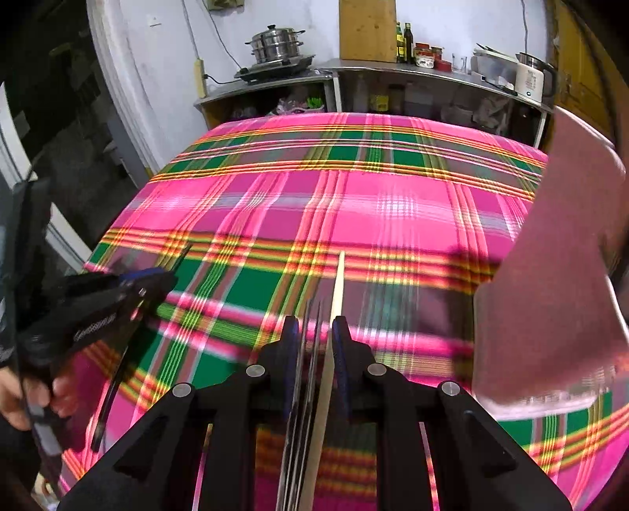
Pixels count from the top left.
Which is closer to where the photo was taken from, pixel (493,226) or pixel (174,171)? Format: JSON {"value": "pixel (493,226)"}
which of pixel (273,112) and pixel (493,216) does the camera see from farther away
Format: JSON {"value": "pixel (273,112)"}
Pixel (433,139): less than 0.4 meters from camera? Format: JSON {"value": true}
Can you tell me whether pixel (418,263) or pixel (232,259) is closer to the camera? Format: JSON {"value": "pixel (418,263)"}
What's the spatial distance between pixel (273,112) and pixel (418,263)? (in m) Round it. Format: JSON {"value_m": 1.25}
